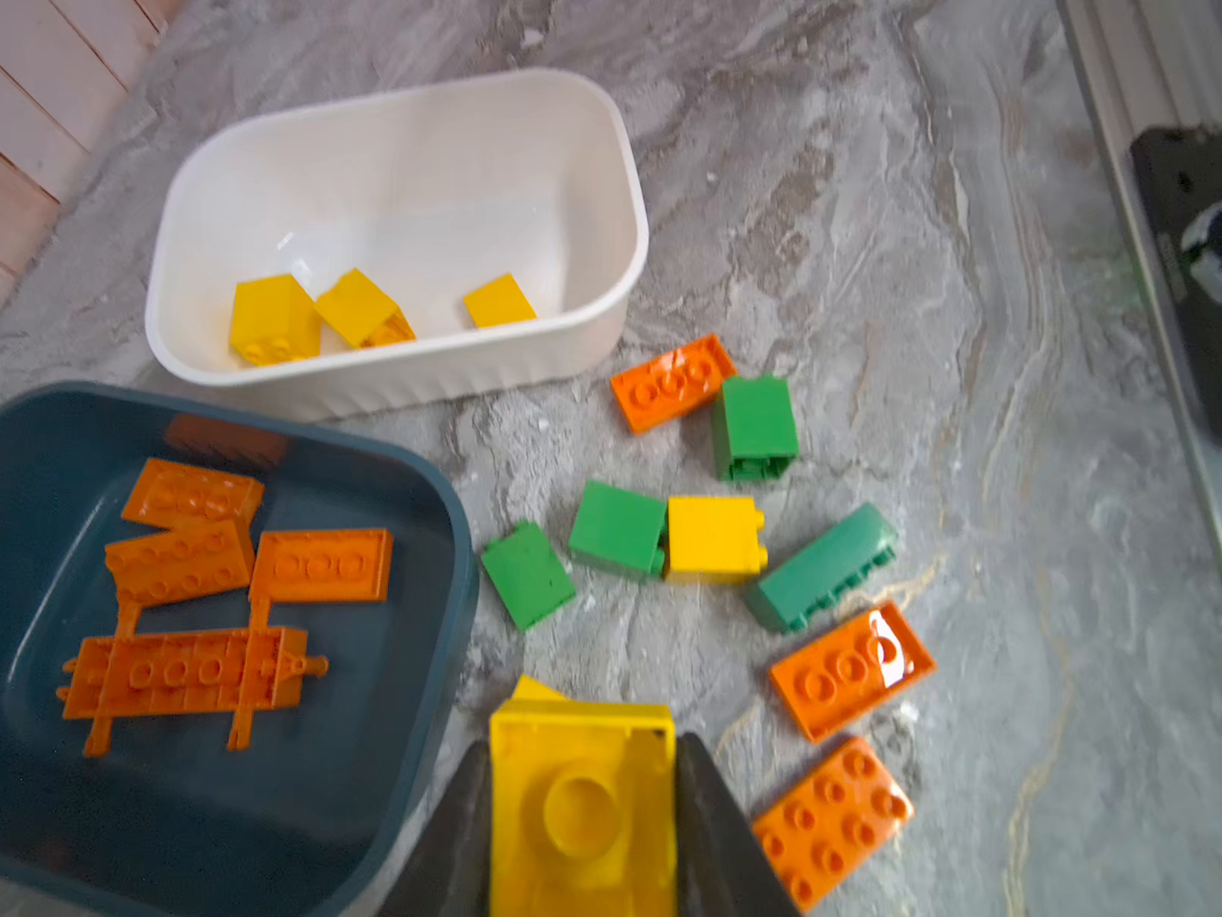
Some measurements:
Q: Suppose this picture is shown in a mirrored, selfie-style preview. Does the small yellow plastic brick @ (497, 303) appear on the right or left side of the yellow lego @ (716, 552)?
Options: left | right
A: right
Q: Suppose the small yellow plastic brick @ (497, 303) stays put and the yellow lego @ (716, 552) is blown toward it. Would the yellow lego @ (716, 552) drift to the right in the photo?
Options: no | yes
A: no
